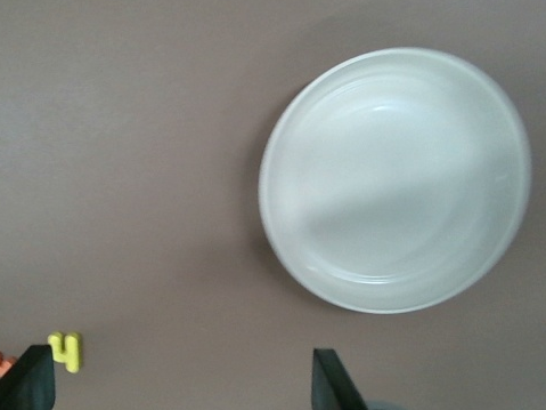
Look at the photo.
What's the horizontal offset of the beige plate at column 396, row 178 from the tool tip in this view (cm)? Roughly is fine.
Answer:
It comes to 15 centimeters to the right.
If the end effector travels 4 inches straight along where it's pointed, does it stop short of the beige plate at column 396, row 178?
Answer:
Yes.
